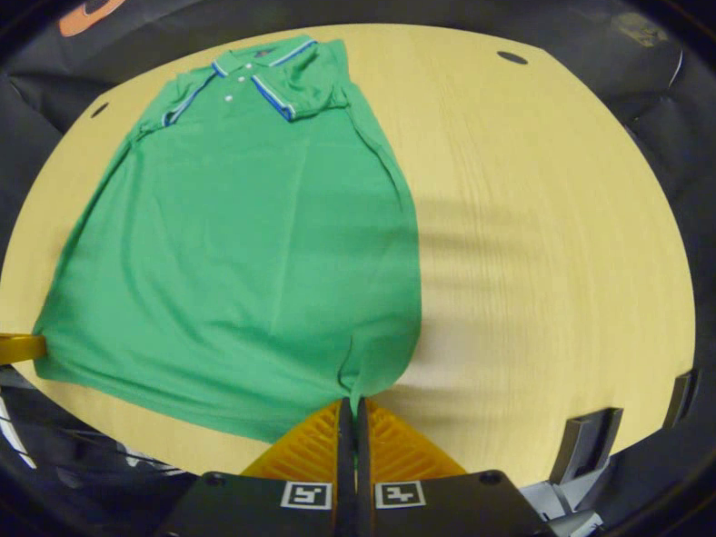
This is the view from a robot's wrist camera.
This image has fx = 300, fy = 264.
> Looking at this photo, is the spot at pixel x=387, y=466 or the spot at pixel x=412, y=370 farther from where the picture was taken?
the spot at pixel x=412, y=370
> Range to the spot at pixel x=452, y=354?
0.182 meters
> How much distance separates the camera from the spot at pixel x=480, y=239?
0.209 meters
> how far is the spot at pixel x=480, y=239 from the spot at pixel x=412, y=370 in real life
0.120 meters
